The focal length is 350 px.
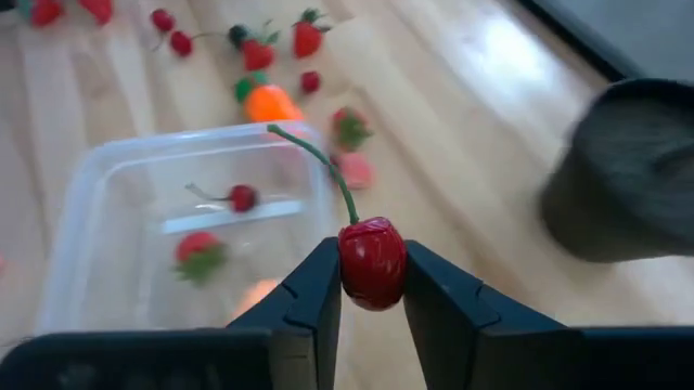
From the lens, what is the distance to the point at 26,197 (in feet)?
0.993

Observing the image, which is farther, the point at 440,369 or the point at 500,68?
the point at 500,68

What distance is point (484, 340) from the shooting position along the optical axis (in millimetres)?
58

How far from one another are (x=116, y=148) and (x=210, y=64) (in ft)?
0.529

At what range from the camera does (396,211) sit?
29.8 centimetres

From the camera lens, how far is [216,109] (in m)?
0.347

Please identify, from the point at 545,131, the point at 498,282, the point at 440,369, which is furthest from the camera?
the point at 545,131

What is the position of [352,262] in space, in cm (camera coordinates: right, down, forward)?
(0.2, 1.8, 9.5)

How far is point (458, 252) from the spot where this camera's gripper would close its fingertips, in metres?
0.191

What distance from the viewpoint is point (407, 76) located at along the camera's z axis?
367 millimetres

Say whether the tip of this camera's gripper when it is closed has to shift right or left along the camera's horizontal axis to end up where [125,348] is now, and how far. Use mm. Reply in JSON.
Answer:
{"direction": "left", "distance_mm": 32}

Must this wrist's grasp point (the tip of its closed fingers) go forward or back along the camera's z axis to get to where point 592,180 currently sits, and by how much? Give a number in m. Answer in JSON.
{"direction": "forward", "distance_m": 0.102}

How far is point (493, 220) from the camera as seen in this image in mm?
294

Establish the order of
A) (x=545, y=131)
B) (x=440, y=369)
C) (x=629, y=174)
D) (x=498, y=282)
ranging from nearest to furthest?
(x=440, y=369) → (x=629, y=174) → (x=498, y=282) → (x=545, y=131)

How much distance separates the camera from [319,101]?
35.1 centimetres

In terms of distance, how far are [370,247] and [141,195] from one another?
267 millimetres

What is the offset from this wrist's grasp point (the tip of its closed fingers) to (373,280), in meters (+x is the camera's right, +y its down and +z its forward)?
(-0.003, 0.004, -0.015)

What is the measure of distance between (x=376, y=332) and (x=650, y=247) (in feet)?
0.585

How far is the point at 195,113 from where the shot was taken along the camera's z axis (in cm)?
34.5

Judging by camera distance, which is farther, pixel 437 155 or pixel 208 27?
pixel 208 27

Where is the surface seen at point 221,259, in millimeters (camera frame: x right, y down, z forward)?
(-97, 50, 278)

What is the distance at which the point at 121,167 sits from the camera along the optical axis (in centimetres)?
25.3

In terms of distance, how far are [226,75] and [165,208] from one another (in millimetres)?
156

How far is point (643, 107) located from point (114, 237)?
15.88 inches

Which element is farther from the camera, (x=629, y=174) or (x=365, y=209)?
(x=365, y=209)

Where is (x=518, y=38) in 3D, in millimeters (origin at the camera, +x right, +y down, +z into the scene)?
(194, -176, 392)

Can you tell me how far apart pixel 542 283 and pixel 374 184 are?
15.3 cm
